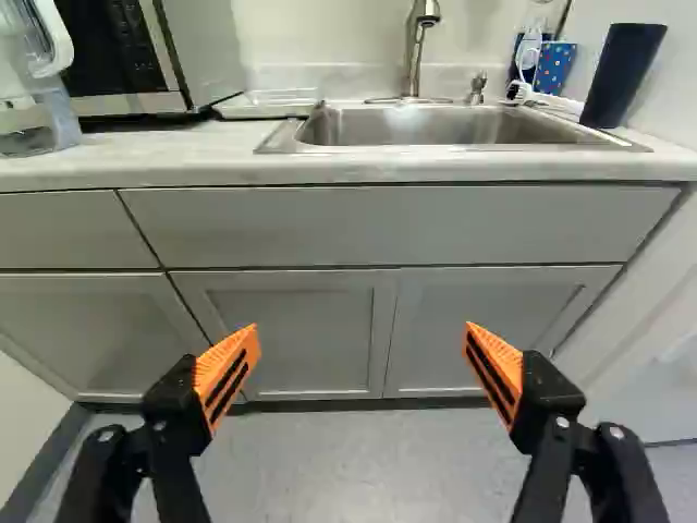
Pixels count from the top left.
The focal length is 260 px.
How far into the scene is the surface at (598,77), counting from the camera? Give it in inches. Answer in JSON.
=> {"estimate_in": 18.7}
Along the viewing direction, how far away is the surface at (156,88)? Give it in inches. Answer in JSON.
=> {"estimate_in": 18.3}
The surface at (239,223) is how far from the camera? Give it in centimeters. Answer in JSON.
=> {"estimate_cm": 42.5}
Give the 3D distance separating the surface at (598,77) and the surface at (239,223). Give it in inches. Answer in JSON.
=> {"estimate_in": 28.2}
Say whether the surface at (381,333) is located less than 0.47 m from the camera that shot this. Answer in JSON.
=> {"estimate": false}
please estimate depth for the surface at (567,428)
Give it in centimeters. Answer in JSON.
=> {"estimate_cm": 10.2}
